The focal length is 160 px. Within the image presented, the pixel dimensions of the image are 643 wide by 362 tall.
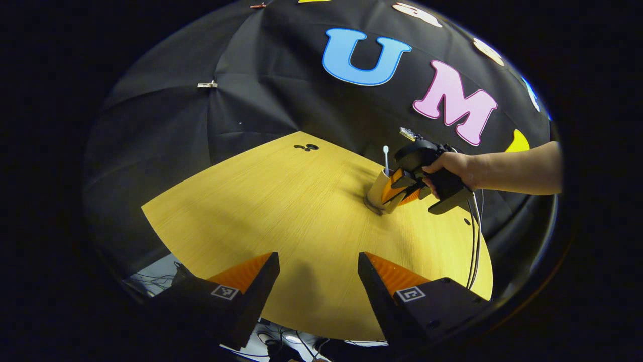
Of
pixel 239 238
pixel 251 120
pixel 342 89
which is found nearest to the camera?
pixel 239 238

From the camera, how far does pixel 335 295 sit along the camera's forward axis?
0.195 meters

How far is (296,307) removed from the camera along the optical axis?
16.3cm

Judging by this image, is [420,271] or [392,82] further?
[392,82]

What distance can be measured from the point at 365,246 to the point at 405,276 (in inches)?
8.58

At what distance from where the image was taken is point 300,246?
10.27 inches

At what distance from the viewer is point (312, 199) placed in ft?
1.226

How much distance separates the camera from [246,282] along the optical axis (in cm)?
8.7

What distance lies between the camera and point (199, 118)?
0.455m

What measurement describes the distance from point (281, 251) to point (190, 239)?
0.532 ft

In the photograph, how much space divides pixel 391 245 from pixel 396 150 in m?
0.487

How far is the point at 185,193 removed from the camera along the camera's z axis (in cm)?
25.2

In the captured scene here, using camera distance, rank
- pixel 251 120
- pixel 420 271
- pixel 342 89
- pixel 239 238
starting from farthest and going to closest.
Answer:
pixel 251 120 > pixel 342 89 > pixel 420 271 > pixel 239 238

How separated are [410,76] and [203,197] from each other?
0.771m

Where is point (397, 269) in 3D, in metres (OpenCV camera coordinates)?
(0.063, 0.079, 0.107)

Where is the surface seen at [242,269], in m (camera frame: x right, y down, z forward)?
(-0.065, 0.078, 0.104)

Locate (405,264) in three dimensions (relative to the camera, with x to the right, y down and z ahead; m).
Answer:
(0.181, 0.195, 0.279)

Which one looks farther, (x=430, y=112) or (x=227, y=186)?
(x=430, y=112)

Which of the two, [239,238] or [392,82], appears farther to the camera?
[392,82]

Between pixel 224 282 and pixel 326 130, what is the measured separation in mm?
722

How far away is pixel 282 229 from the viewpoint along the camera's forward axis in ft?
0.911

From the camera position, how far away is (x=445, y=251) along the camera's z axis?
0.341m

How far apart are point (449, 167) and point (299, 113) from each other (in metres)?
0.655
